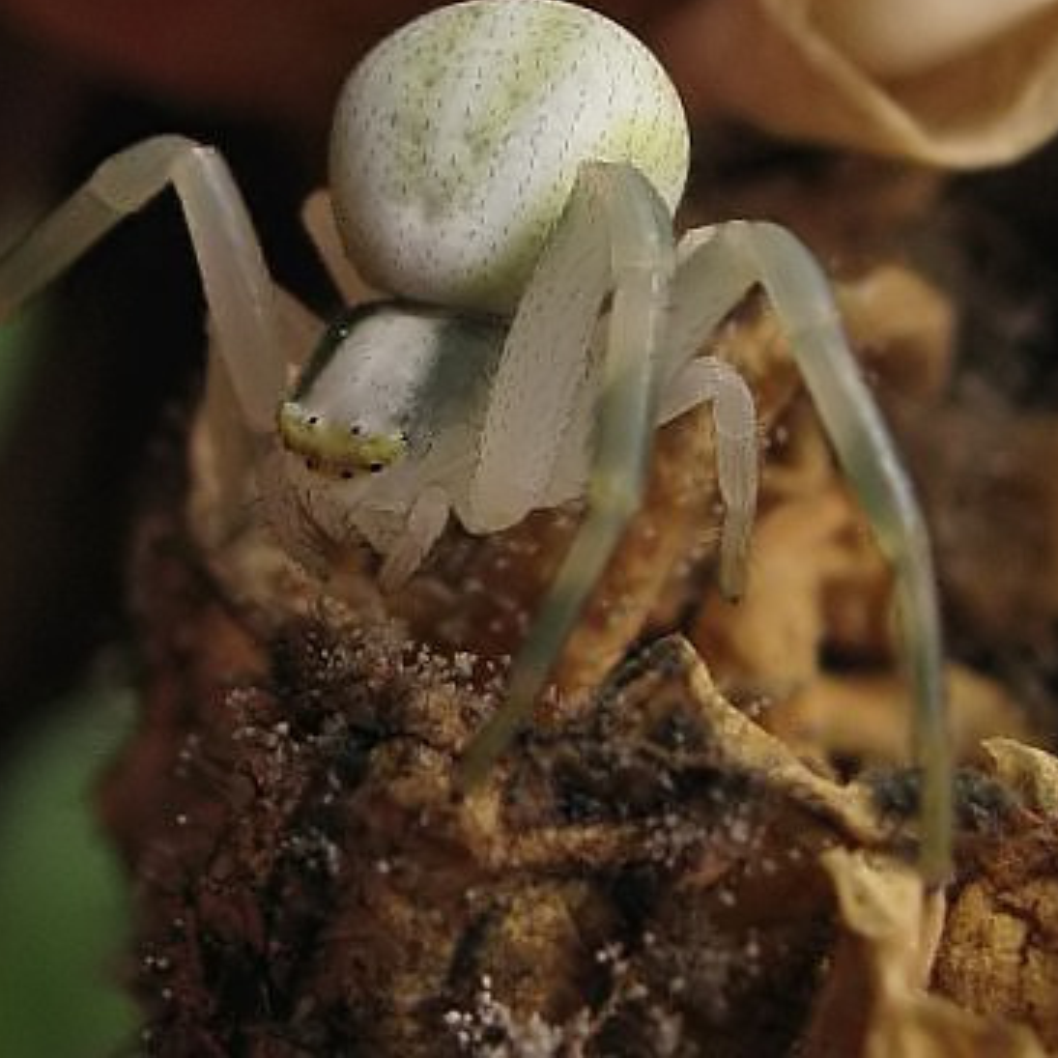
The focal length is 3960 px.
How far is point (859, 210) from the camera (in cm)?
6.7
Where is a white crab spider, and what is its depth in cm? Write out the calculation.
Pixel: (494, 328)
Edges: (102, 172), (911, 494)
Apparent size = sqrt((911 - 102)^2 + (494 - 172)^2) = 871 px
Physical size: about 1.2 cm
Depth = focal length * physical size / apparent size = 3960 * 1.2 / 871 = 5.5 cm
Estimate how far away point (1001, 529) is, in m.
0.063
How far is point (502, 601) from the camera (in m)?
0.057
